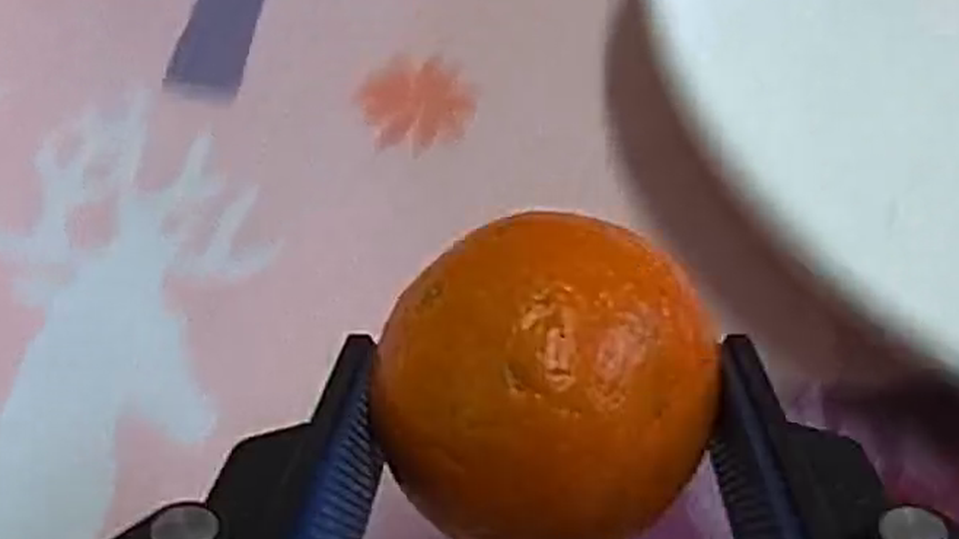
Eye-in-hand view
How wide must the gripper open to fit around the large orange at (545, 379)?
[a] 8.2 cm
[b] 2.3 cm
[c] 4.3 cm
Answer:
[c]
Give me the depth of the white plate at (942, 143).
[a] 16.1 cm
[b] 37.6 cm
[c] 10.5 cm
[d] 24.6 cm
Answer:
[d]
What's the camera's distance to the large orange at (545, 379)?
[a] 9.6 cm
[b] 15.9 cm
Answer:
[a]
